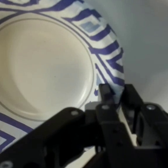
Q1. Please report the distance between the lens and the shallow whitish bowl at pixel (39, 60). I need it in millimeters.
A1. The camera is 185 millimeters from the shallow whitish bowl at pixel (39, 60).

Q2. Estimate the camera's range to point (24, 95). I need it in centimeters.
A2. 19.9 centimeters from the camera.

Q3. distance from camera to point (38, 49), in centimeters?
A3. Somewhere near 18.1 centimeters.

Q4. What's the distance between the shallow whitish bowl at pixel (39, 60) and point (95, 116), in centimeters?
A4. I get 8.4 centimeters.

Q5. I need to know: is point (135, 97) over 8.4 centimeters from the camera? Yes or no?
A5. Yes

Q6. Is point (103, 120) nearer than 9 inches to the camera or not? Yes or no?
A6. Yes

